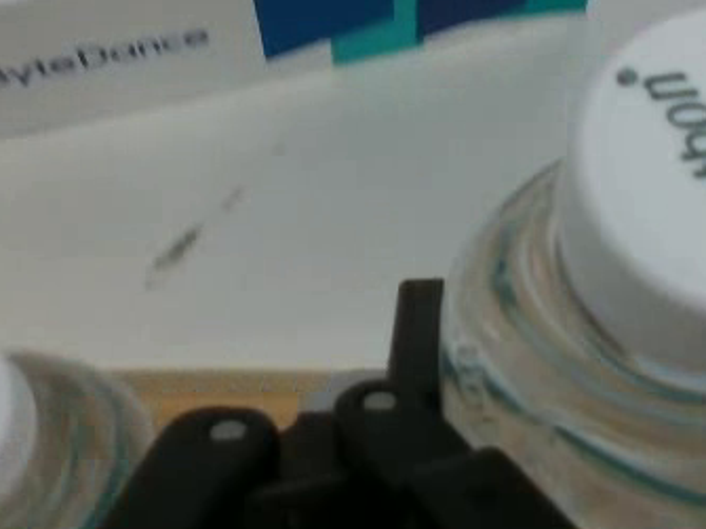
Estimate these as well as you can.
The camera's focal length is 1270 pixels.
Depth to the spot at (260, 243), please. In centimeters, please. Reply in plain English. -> The distance from the camera to the spot at (260, 243) is 44 centimeters.
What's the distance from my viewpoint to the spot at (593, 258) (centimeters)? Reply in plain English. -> Relative to the camera, the spot at (593, 258) sits at a depth of 13 centimeters.
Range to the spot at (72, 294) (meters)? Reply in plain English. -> Measured from the camera, the spot at (72, 294) is 0.43 meters away.
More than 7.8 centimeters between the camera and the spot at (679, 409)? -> yes
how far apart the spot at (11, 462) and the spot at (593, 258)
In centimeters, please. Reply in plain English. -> The distance from the spot at (11, 462) to the spot at (593, 258) is 13 centimeters.
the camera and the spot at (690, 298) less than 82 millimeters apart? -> no
